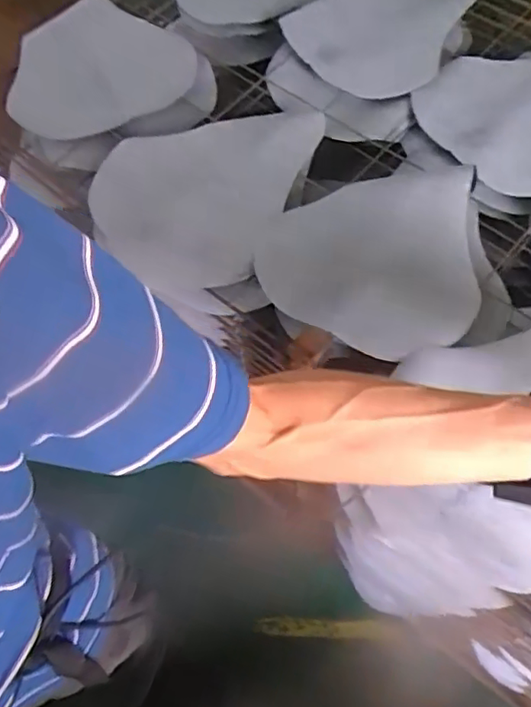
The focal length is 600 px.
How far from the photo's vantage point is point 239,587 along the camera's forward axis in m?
1.415

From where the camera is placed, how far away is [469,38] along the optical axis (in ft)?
3.004

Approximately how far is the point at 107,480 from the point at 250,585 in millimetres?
419

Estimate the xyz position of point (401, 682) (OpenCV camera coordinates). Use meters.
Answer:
(0.313, 0.756, 1.349)

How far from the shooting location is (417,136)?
2.534 feet

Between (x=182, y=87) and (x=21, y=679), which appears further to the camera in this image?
(x=182, y=87)

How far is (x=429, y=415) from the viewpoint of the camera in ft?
1.343

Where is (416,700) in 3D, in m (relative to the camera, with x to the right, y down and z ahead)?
(0.340, 0.784, 1.324)

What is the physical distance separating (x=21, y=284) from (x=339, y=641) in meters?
1.365

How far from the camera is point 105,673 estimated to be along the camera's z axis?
61.9cm

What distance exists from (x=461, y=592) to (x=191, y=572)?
0.802 metres

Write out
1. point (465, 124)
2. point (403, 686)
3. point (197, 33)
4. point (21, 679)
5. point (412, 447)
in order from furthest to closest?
point (403, 686) → point (197, 33) → point (465, 124) → point (21, 679) → point (412, 447)

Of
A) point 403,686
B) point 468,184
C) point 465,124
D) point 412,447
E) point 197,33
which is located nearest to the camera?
point 412,447

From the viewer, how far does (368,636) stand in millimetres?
1370

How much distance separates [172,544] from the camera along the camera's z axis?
1.424 meters

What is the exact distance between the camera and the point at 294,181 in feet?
2.442

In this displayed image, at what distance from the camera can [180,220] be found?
27.76 inches

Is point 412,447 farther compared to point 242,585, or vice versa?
point 242,585

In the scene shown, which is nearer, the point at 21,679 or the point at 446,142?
the point at 21,679

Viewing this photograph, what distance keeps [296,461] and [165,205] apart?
40.9 centimetres

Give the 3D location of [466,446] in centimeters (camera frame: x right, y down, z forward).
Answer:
(13.8, 6.4, 40.5)

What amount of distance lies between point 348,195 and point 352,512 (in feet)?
1.332

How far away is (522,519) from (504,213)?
38.2 centimetres
